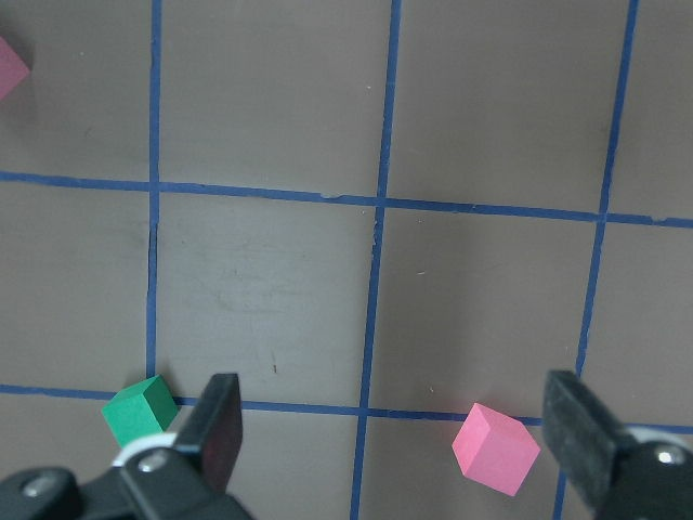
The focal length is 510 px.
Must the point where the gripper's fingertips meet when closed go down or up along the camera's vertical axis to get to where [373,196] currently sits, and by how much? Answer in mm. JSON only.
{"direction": "up", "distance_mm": 104}

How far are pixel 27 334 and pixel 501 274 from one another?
520 mm

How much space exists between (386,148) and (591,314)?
0.291 meters

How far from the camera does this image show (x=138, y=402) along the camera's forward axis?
0.513 m

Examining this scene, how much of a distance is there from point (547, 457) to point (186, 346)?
0.429m

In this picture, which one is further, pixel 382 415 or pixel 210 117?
pixel 382 415

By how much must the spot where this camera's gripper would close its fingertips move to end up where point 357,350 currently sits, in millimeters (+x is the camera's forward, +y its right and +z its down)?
(401, -8, 63)

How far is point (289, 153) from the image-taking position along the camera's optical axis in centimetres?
52.6

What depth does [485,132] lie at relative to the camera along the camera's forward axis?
1.728 feet

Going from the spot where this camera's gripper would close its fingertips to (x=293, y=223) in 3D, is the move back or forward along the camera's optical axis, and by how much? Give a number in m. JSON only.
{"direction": "forward", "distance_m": 0.378}

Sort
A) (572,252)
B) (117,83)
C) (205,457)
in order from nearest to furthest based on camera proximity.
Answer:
(205,457)
(117,83)
(572,252)

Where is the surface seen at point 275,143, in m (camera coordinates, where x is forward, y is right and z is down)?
(0.524, -0.082, -0.119)

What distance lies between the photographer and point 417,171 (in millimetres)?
532

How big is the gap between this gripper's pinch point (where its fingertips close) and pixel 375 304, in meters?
0.394

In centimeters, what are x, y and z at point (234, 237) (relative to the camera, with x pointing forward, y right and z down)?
(53.8, -12.8, -2.2)

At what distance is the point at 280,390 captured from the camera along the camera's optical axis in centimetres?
56.5

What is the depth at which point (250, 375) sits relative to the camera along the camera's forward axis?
56.2 cm

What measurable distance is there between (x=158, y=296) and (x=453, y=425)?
35.7 cm

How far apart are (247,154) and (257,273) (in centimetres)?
12.6

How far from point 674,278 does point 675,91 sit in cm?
19.9

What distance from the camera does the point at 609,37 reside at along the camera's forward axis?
51.5 cm

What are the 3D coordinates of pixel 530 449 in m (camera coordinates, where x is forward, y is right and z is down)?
(0.517, 0.179, 0.195)

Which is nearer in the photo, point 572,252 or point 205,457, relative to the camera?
point 205,457

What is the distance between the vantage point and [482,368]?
1.857 ft

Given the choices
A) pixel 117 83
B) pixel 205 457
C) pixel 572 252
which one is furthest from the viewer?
pixel 572 252

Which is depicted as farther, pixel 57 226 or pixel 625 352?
pixel 625 352

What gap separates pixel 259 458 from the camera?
577mm
